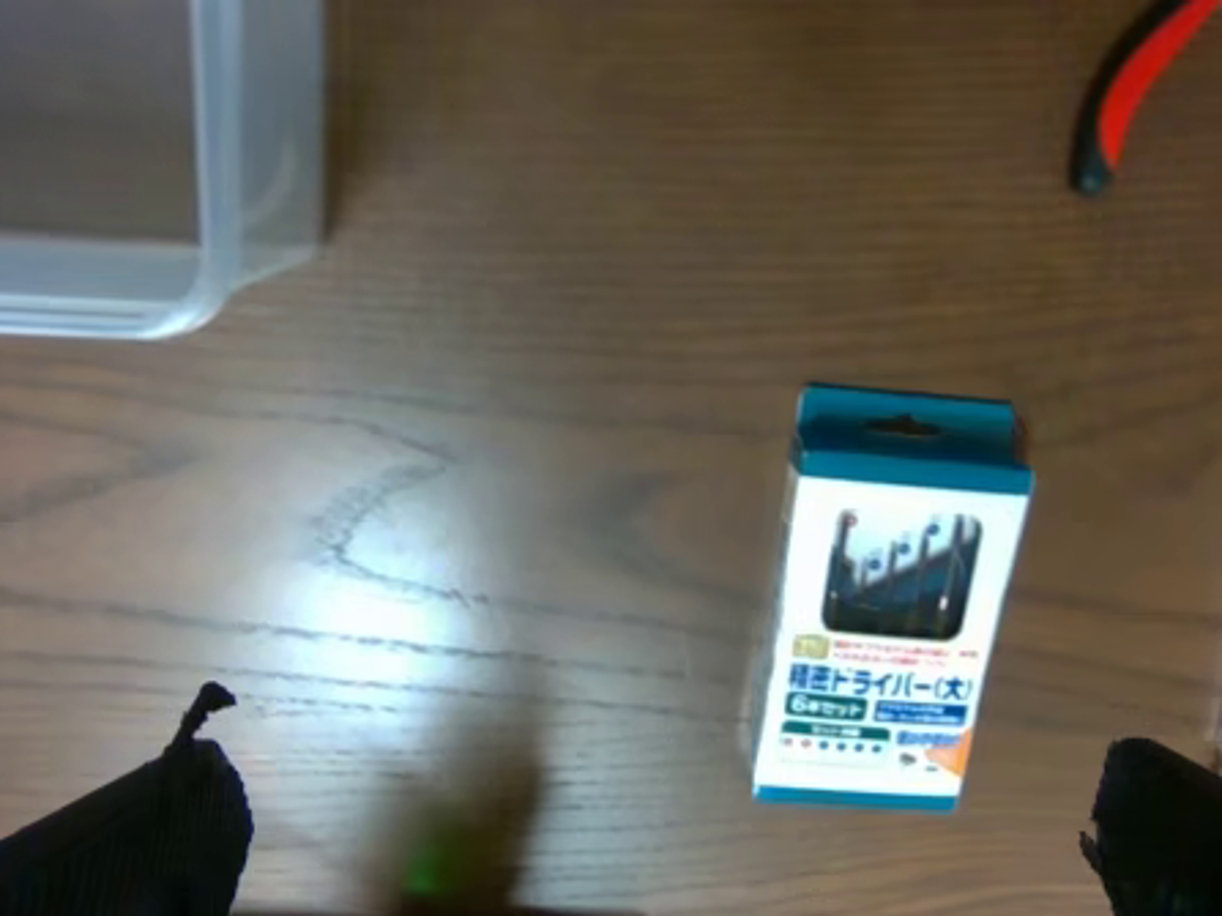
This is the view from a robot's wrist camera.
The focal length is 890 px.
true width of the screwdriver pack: 7.5 centimeters.
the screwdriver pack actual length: 14.7 centimeters.
